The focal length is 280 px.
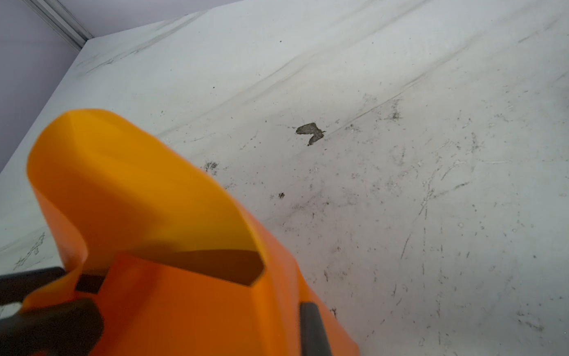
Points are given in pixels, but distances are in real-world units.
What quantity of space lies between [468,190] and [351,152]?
10.3 cm

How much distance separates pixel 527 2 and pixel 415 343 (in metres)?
0.340

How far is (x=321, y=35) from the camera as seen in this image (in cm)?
35.8

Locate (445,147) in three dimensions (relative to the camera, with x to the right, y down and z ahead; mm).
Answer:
(146, -26, 241)

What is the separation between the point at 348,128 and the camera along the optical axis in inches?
11.16

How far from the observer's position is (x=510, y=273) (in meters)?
0.190

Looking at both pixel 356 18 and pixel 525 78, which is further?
pixel 356 18

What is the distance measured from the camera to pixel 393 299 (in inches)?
8.17

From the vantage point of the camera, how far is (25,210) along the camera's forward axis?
40.3 cm

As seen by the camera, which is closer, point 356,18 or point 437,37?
point 437,37

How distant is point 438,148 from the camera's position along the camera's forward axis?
0.243 metres

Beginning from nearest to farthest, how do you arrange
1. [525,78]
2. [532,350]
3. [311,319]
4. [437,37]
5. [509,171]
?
[311,319] < [532,350] < [509,171] < [525,78] < [437,37]

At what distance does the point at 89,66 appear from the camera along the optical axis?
0.539m

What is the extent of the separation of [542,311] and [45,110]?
2.371 feet

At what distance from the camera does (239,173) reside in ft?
1.002

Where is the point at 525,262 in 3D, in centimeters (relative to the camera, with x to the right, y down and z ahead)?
(16.9, 5.5, 18.9)

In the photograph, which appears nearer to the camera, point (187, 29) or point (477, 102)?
point (477, 102)

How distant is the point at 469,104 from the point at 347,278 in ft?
0.621

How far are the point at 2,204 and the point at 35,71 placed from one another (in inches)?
10.47

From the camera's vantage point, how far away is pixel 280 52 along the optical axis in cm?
37.1

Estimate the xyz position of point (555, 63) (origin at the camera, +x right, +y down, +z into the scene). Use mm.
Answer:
(252, -99, 238)

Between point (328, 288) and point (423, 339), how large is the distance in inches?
2.85

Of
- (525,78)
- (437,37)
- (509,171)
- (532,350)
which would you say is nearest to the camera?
(532,350)
